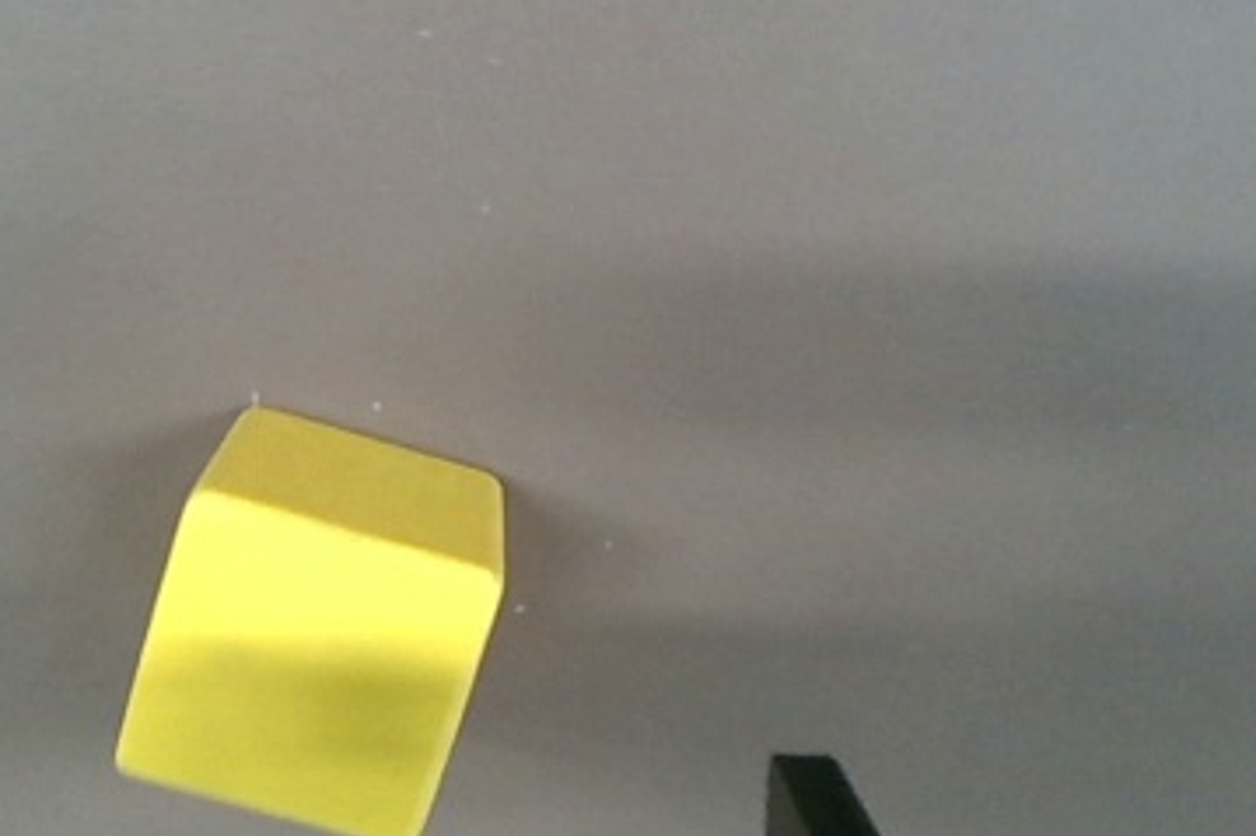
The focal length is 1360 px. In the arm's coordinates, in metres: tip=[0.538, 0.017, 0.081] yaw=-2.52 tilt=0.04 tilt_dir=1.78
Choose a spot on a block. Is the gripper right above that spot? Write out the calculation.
Block: at (327, 606)
Going straight down, the gripper lands at: (401, 645)
Gap right in the image ~ -0.012 m
Gap up in the image ~ 0.006 m
Image right, in the arm's axes = (cos(yaw), sin(yaw)) = (cos(-2.52), sin(-2.52)) = (-0.813, -0.582)
Image up, in the arm's axes = (-sin(yaw), cos(yaw)) = (0.582, -0.813)
Move = gap right * image right + gap up * image up = -0.012 * (-0.813, -0.582) + 0.006 * (0.582, -0.813) = (0.013, 0.002) m
Goal = tip + move = (0.538, 0.017) + (0.013, 0.002) = (0.551, 0.019) m
Length of the move = sqrt(0.013**2 + 0.002**2) = 0.013 m
Lined up (within 0.02 m)? 0.013 < 0.02, so yes
